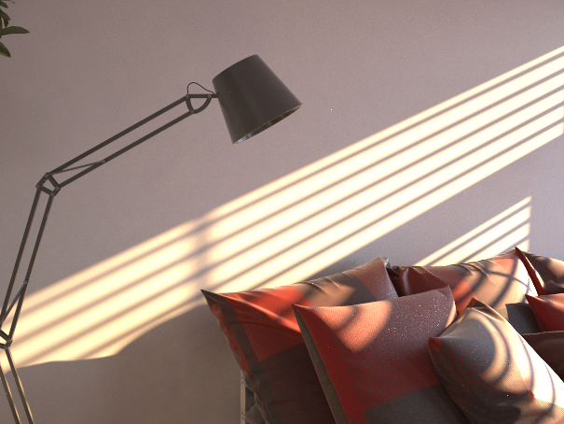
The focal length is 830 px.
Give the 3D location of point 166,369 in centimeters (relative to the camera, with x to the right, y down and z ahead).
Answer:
(-36, 49, 257)

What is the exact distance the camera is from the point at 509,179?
11.2ft

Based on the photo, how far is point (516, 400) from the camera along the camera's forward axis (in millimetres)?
2235

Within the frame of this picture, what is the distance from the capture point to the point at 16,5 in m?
2.27

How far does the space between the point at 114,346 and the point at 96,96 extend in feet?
2.40

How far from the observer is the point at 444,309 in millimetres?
2615

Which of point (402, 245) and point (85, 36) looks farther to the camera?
point (402, 245)

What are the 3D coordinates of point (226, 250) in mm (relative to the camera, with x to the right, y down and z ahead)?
(-180, 126, 2669)

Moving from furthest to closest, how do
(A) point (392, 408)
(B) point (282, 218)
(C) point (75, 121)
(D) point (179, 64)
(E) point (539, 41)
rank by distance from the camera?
(E) point (539, 41), (B) point (282, 218), (D) point (179, 64), (C) point (75, 121), (A) point (392, 408)

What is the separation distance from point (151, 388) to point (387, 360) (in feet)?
2.55

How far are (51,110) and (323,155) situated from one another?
0.94 metres

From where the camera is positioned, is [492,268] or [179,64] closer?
[179,64]

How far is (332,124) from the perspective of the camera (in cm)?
288

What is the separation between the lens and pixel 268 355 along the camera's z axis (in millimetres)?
2391

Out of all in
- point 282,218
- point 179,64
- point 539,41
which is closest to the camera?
point 179,64

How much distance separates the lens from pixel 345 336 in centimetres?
222

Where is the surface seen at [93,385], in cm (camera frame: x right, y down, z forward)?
(-56, 51, 244)

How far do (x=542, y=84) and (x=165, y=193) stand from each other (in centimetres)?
179

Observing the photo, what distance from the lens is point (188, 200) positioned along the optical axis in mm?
2586

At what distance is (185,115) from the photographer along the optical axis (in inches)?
79.4

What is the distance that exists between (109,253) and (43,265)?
197 mm

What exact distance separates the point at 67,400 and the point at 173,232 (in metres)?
0.59

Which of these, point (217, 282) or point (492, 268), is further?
point (492, 268)
